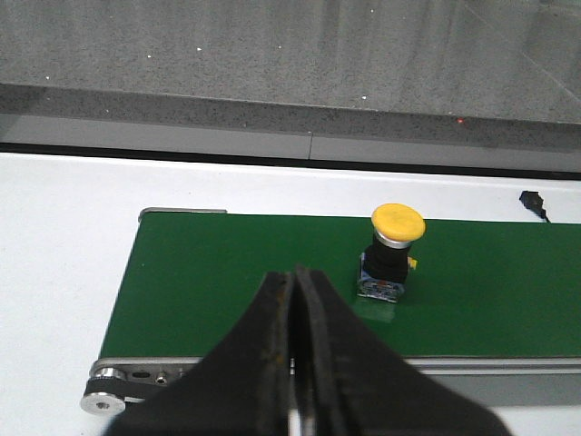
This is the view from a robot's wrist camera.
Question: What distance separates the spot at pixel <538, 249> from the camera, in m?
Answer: ~0.417 m

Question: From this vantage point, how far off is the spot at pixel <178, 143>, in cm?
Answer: ~58.4 cm

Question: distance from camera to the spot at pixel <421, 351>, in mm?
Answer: ~321 mm

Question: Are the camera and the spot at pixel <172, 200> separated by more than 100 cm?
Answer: No

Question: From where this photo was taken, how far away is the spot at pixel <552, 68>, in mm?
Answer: ~724 mm

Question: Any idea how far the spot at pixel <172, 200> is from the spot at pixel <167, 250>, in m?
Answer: ~0.164 m

